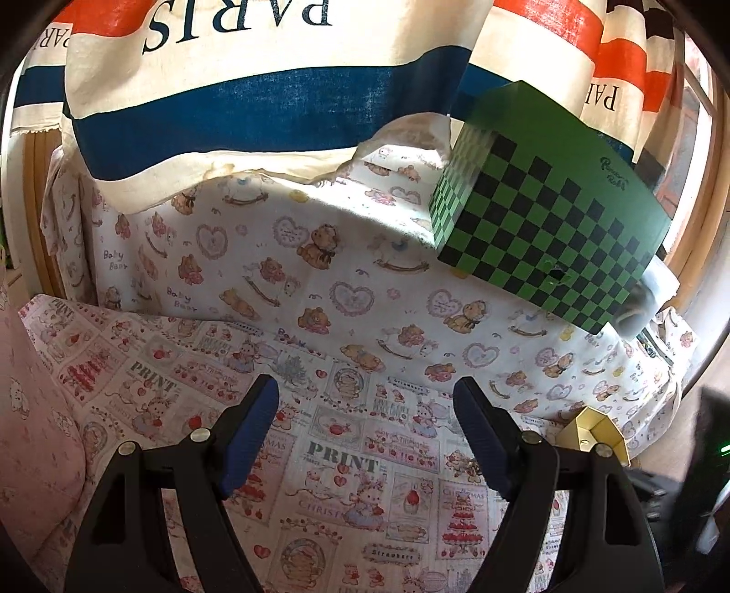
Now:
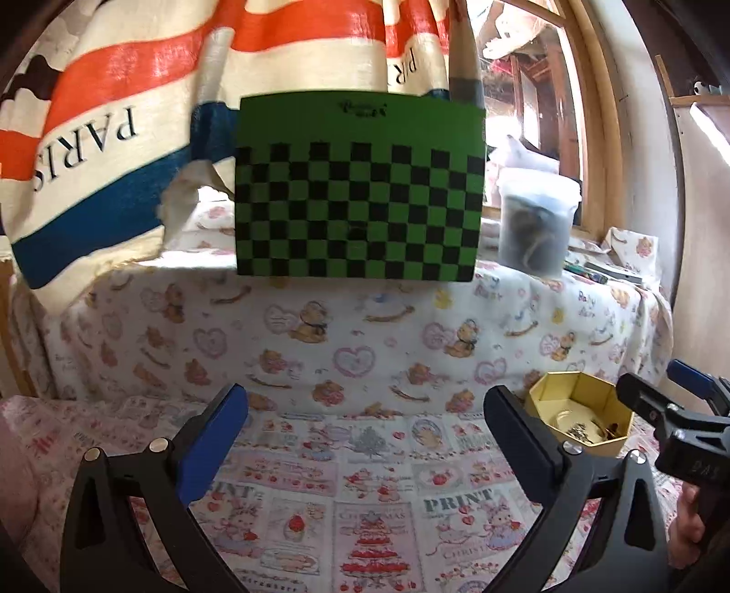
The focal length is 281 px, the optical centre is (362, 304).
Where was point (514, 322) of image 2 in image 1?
[593, 365]
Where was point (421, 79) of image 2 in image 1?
[613, 123]
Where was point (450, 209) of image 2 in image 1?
[616, 283]
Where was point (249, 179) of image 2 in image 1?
[501, 176]
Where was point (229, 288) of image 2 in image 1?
[405, 257]
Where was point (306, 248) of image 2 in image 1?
[516, 266]
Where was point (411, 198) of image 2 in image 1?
[602, 265]
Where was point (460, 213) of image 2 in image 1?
[619, 288]
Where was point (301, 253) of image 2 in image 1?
[509, 268]
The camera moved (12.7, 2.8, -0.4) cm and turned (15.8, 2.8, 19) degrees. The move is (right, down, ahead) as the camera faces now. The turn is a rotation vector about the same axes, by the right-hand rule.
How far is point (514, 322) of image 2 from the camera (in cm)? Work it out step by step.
Match in image 1: (593, 365)
Lens distortion: too large to triangulate
Estimated depth ≈ 23.3 cm
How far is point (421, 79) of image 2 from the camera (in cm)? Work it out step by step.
Match in image 1: (613, 123)
Lens distortion: too large to triangulate
Estimated depth ≈ 22.9 cm
